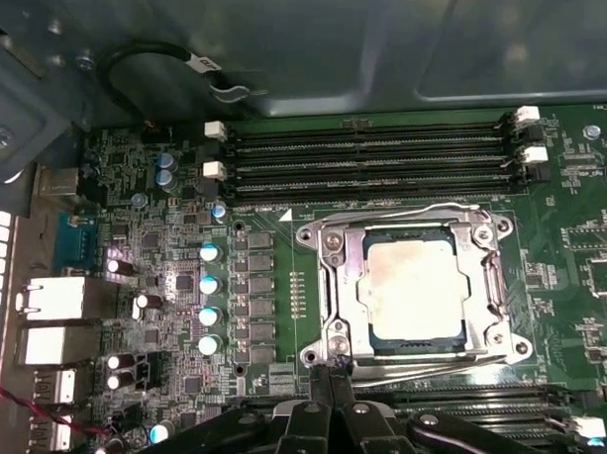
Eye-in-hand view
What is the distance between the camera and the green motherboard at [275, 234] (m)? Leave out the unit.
0.191
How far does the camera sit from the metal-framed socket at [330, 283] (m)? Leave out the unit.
0.181
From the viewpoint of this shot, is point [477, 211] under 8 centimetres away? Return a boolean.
false
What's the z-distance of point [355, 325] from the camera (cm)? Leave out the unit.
17.4
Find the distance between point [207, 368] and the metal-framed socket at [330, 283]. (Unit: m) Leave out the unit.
0.068
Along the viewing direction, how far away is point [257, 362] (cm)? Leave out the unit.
17.1
